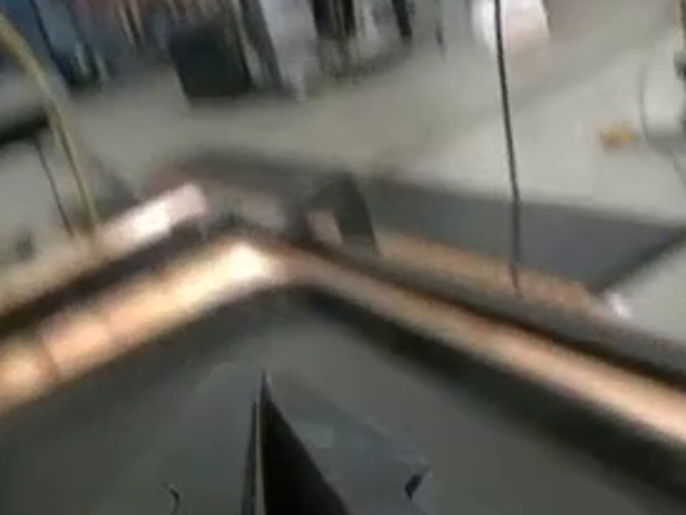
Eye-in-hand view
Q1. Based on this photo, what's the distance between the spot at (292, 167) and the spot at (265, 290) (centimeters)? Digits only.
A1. 301.3

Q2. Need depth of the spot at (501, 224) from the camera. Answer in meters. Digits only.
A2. 2.617

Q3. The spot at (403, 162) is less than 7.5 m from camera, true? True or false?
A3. True

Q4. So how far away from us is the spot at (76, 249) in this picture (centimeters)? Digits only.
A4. 85.9

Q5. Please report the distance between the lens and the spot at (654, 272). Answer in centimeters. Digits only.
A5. 217.9

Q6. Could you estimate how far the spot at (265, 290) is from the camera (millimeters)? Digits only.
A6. 646

